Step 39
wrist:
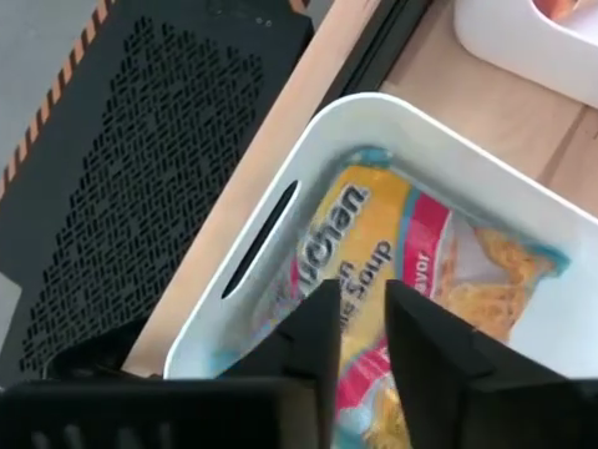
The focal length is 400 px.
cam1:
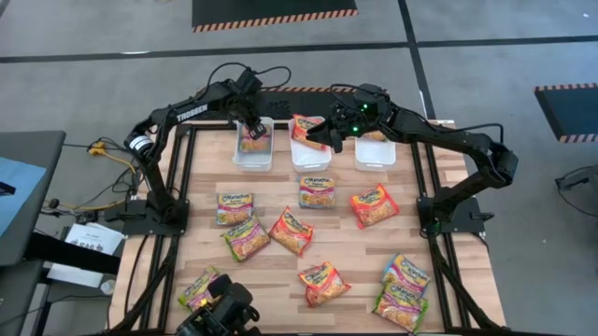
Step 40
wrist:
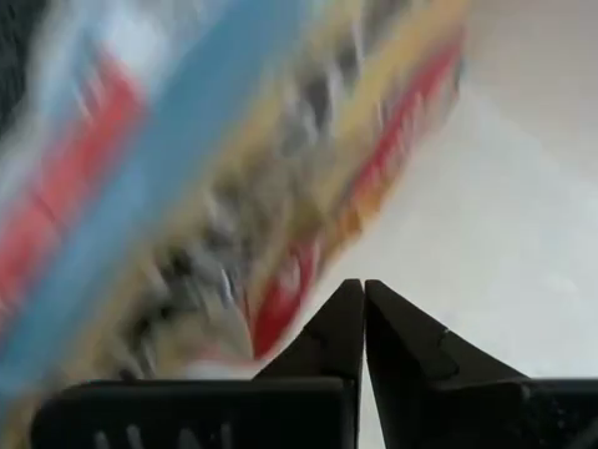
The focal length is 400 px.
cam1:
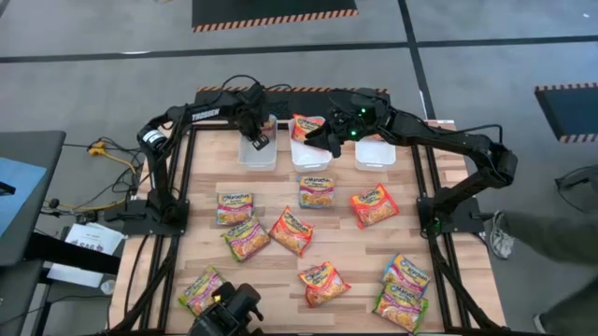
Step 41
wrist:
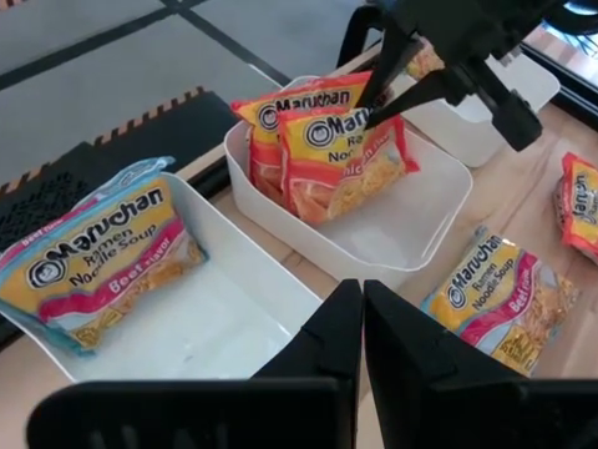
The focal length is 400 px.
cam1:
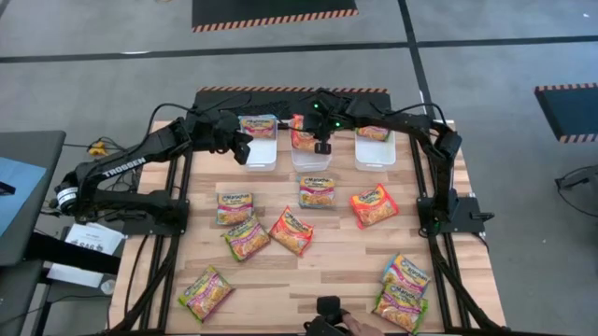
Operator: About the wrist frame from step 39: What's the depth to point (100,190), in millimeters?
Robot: ~533 millimeters
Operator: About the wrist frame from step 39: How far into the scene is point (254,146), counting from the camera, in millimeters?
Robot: ~216 millimeters
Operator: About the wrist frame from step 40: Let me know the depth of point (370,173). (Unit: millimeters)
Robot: ~136 millimeters
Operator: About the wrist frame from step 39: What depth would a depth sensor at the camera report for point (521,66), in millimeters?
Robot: ~186 millimeters
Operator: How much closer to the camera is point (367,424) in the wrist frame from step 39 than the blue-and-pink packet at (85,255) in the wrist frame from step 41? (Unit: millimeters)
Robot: 94 millimeters
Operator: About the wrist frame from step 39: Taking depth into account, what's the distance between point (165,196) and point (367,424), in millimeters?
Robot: ~418 millimeters
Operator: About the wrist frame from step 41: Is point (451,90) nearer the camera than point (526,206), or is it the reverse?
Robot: point (451,90)
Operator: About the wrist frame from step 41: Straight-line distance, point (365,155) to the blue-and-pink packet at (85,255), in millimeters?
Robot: ~216 millimeters
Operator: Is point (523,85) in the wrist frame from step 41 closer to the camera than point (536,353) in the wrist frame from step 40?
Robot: no
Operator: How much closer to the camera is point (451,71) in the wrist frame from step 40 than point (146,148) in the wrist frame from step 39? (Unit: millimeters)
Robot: 389 millimeters
